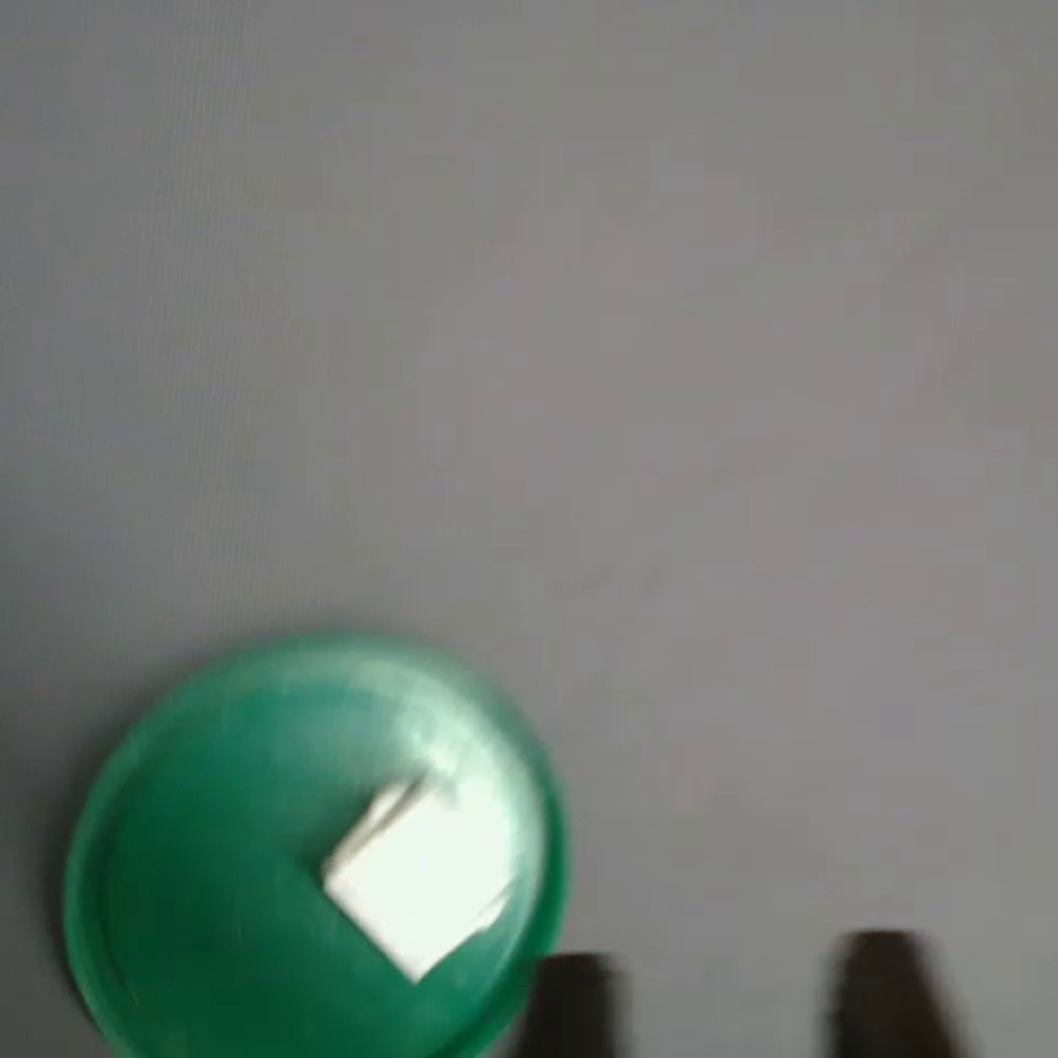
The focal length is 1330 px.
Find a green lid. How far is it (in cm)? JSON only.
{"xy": [195, 884], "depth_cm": 24.4}
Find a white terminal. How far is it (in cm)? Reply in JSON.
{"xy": [419, 876], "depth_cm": 25.7}
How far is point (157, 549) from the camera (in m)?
0.241
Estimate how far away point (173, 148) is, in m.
0.234
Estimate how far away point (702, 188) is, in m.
0.264
